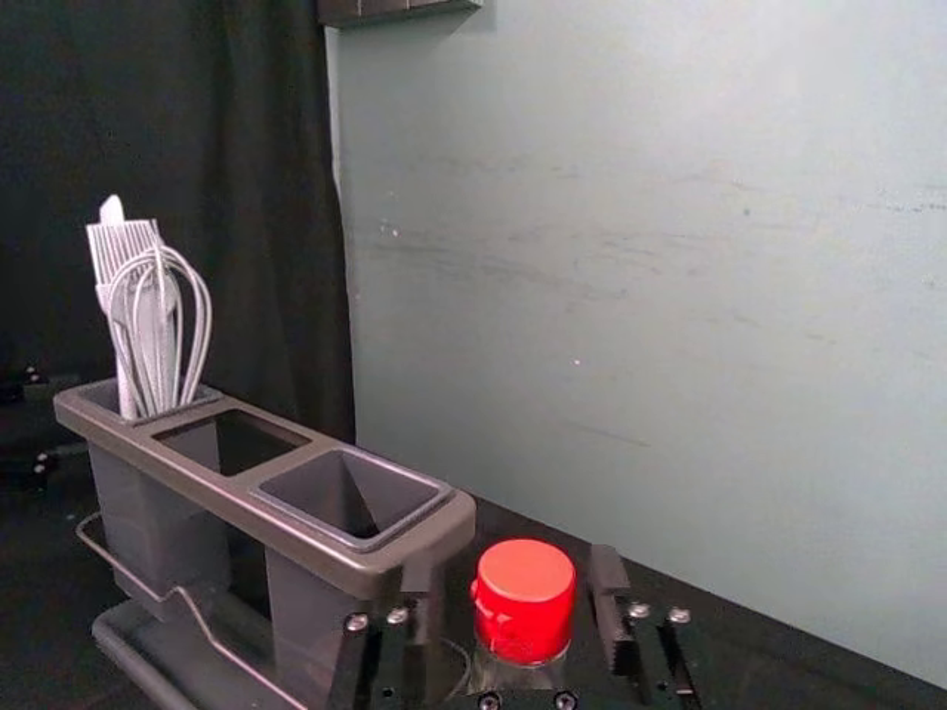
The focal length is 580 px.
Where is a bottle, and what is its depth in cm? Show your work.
Location: (524, 585)
Opposite edges: (476, 615), (570, 618)
Span in the image = √((570 - 476)² + (618 - 615)²) = 94 px
Physical span ≈ 2.8 cm
Depth = focal length × physical span / span in the image = 580 × 2.8 / 94 = 17.3 cm
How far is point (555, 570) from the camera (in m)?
0.173
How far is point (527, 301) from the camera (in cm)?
78.9
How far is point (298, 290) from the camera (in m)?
0.945
